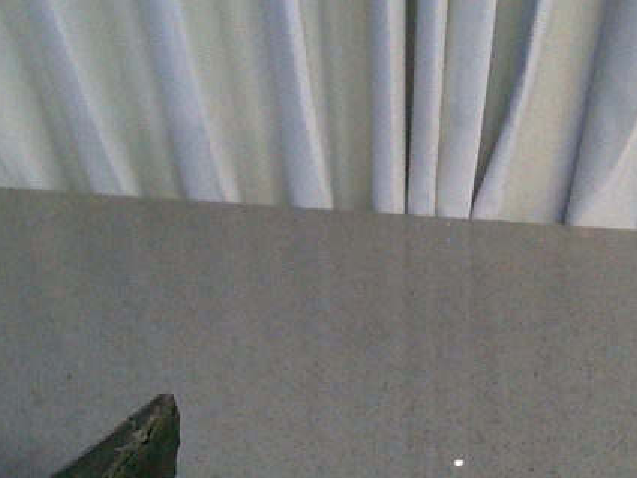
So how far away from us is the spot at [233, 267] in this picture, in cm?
61.0
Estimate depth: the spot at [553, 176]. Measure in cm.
62.0
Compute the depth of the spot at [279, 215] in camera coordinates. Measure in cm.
70.9
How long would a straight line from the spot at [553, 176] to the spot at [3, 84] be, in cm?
65.7
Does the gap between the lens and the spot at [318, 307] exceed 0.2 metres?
yes
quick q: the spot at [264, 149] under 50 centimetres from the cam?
no
